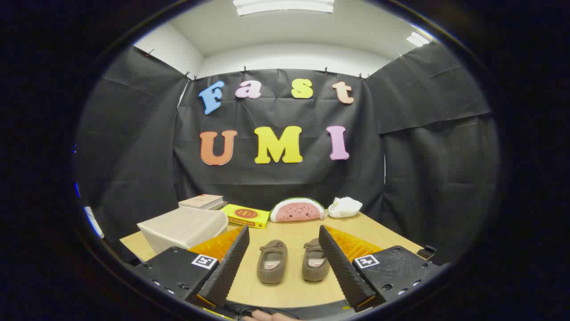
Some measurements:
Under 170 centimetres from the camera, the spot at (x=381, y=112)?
yes

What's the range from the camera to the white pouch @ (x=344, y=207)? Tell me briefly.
The white pouch @ (x=344, y=207) sits about 71.2 centimetres away.

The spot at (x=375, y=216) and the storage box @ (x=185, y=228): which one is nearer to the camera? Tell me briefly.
The closer one is the storage box @ (x=185, y=228).

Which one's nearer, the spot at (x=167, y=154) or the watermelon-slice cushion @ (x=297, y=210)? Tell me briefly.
The closer one is the watermelon-slice cushion @ (x=297, y=210).

